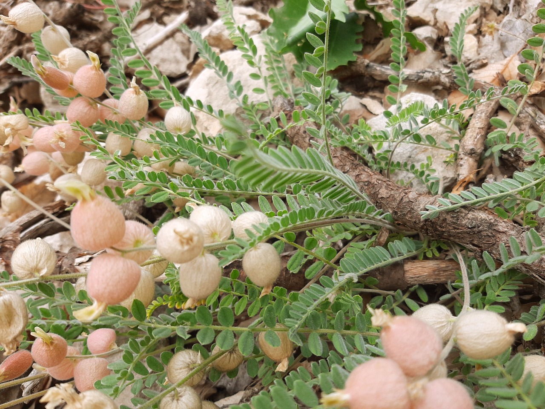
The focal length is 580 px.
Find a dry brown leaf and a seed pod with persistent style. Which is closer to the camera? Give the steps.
Dry brown leaf: pixel (498, 71), depth ~ 39.9 cm
Seed pod with persistent style: pixel (279, 350), depth ~ 26.5 cm
Compare the depths: 26.5 < 39.9
Closer to the camera: seed pod with persistent style
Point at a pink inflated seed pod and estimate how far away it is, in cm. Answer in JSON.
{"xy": [408, 342], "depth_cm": 19.7}
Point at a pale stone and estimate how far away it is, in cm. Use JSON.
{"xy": [418, 150], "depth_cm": 38.3}
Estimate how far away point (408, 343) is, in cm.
19.7
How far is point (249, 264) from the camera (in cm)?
23.5
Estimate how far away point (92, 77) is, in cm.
31.3
